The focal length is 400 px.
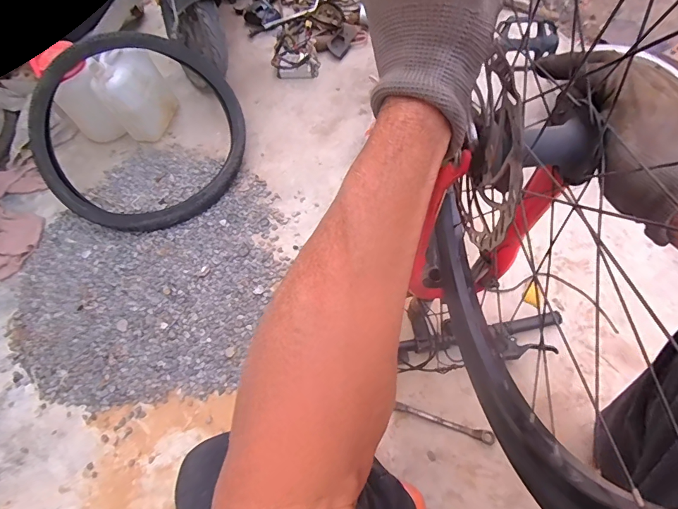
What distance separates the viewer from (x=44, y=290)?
1051mm

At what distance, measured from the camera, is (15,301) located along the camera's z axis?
3.456 feet

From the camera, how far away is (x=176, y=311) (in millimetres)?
1005

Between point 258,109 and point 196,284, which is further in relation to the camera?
point 258,109

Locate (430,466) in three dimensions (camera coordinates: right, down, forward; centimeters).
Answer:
(18.3, 42.1, 79.8)

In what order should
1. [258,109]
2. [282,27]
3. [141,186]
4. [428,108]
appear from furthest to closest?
1. [282,27]
2. [258,109]
3. [141,186]
4. [428,108]

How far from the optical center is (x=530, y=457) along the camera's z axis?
1.116 ft

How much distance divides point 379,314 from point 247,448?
92mm

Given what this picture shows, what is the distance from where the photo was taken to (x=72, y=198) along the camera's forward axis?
1.084 metres

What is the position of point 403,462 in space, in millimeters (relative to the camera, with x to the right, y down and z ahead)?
(130, 419, 810)

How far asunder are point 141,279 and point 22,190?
0.550 m

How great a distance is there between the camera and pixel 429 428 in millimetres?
825

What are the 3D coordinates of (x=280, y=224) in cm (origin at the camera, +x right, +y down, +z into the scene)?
(-16.1, -8.3, 111.0)

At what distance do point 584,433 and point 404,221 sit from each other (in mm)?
819

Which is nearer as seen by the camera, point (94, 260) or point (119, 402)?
point (119, 402)

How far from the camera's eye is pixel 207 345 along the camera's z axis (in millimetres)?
965

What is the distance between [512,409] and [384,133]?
0.315 m

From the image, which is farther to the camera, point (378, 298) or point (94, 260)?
point (94, 260)

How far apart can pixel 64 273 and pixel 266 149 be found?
2.144 feet

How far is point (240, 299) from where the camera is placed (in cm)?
101.2

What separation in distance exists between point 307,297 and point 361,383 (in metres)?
0.051

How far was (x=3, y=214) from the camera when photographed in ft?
3.918

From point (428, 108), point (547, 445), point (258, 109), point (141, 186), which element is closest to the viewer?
point (428, 108)
